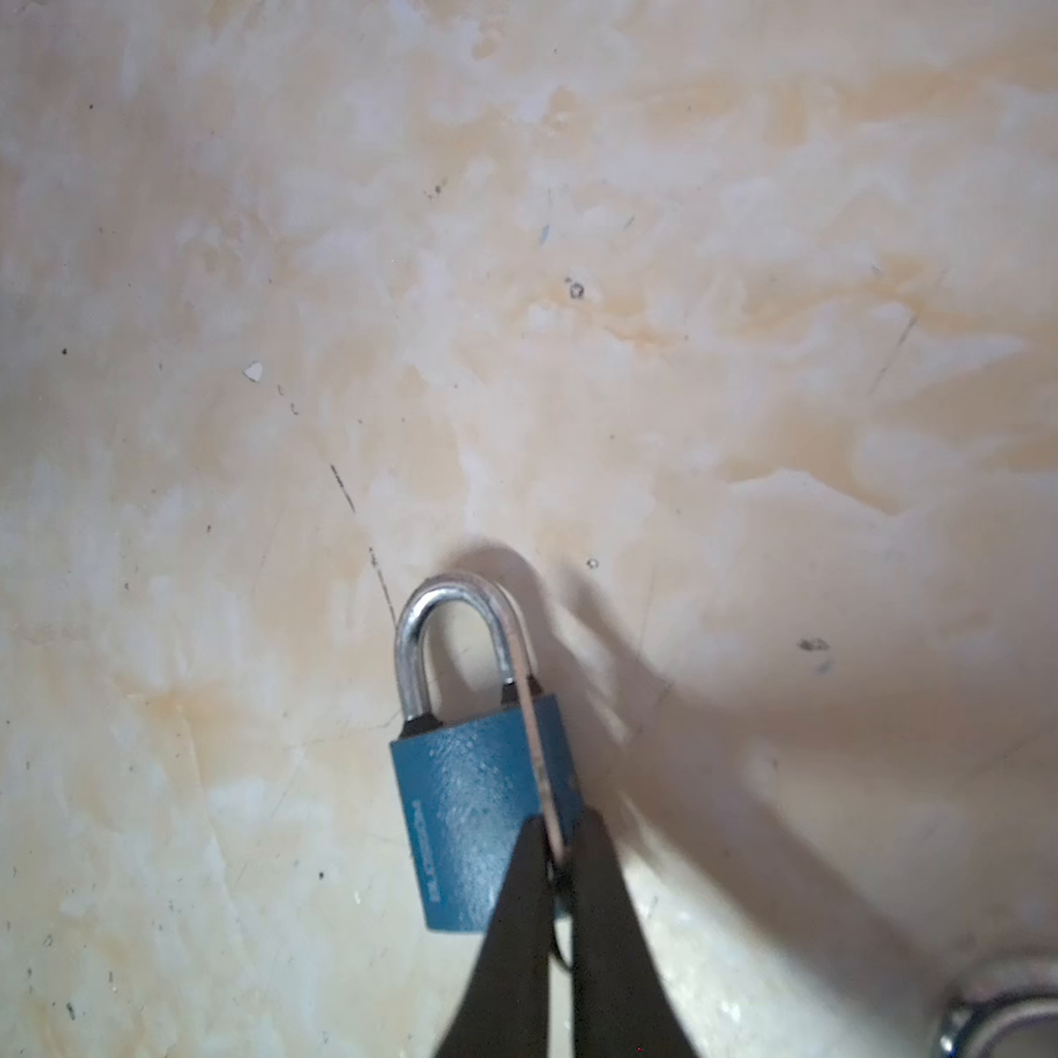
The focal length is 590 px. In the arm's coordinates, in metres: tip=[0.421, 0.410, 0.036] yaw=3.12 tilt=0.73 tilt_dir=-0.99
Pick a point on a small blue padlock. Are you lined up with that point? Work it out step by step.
Small blue padlock: at (463, 765)
Where the gripper would land if lowered straight down: (547, 855)
Error right in the image ≈ -0.020 m
Error up in the image ≈ 0.010 m
Image right, in the arm's axes = (cos(yaw), sin(yaw)) = (cos(3.12), sin(3.12)) = (-1.000, 0.022)
Image up, in the arm's axes = (-sin(yaw), cos(yaw)) = (-0.022, -1.000)
Move = error right · image right + error up · image up = -0.020 · (-1.000, 0.022) + 0.010 · (-0.022, -1.000) = (0.020, -0.010) m
Target = tip + move = (0.421, 0.410) + (0.020, -0.010) = (0.441, 0.400) m
Distance to move = √(0.020² + (-0.010)²) = 0.022 m
Lined up (within 0.02 m)? 0.022 ≥ 0.02, so no
